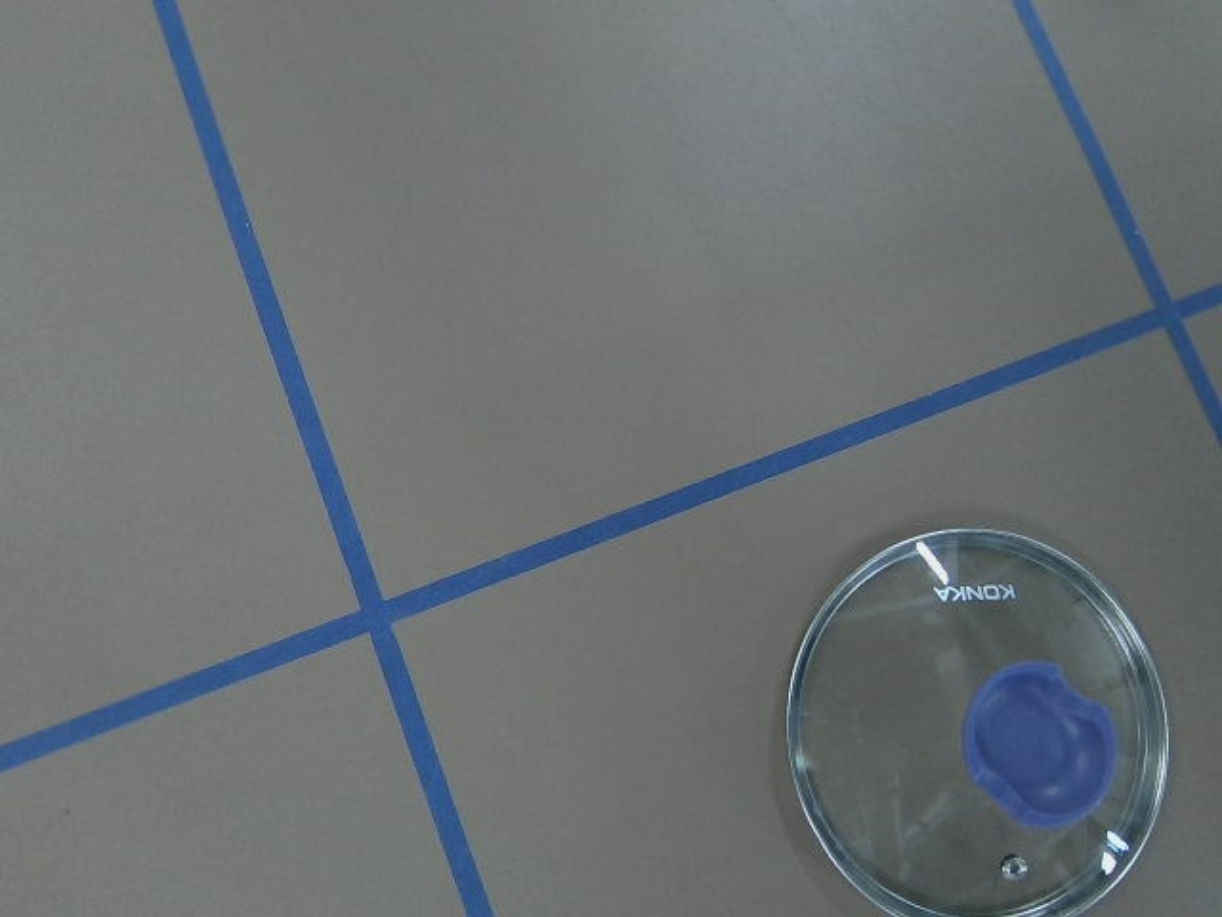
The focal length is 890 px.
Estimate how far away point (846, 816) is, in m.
0.39
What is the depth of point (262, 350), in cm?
39.3
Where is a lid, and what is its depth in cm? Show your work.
Position in the image: (978, 711)
Edges: (789, 723), (1165, 723)
Span in the image = 1165 - 789 = 376 px
Actual span ≈ 17.4 cm
Depth = focal length · actual span / span in the image = 890 · 17.4 / 376 = 41.2 cm
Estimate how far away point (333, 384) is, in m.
0.39
